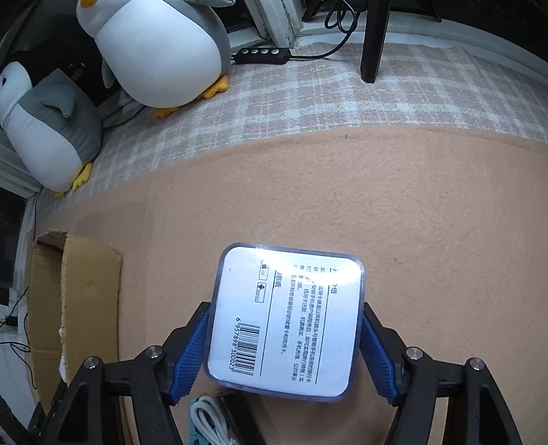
**Question:** is point [369, 133] behind point [369, 414] depth-wise
Yes or no?
**Answer:** yes

**Question:** Where along the depth axis is the tan felt mat at [433, 227], counting from the camera? Use a full sentence.
**Answer:** The scene depth at the tan felt mat at [433, 227] is 12.0cm.

**Question:** Give the depth of point [483, 255] relative to the camera. Use a full sentence.
**Answer:** Seen from the camera, point [483, 255] lies at a depth of 10.3cm.

**Question:** What's the as-the-crow-flies distance from point [483, 255] to the tan felt mat at [433, 227]? Use a full sentence.
**Answer:** The segment joining point [483, 255] and the tan felt mat at [433, 227] has a length of 4.2cm.

**Question:** what depth is point [428, 193] at
Tell me briefly.
**Answer:** The camera sees point [428, 193] at a depth of 12.7cm.

